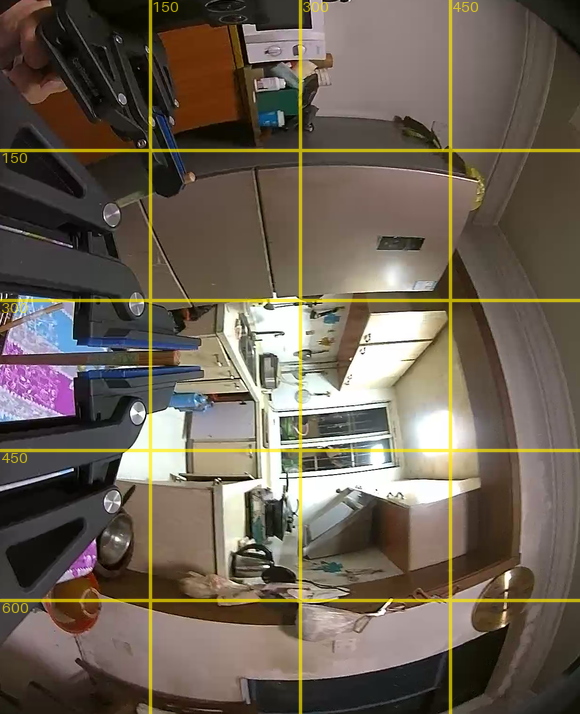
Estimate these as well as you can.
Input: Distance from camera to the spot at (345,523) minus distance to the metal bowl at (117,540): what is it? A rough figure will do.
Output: approximately 65 cm
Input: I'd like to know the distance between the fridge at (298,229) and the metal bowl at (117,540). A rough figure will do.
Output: approximately 155 cm
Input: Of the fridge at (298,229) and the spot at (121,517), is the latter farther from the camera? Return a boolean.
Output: true
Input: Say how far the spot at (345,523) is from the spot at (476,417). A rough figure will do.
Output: approximately 106 cm
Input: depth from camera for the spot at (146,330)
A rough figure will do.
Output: approximately 9 cm
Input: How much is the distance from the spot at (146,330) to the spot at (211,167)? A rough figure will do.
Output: approximately 83 cm
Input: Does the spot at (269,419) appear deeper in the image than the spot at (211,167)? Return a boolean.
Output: true
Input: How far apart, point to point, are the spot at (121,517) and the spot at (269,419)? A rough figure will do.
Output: approximately 224 cm
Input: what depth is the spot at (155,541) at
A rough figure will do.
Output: approximately 112 cm
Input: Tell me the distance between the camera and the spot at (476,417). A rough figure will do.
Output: approximately 125 cm
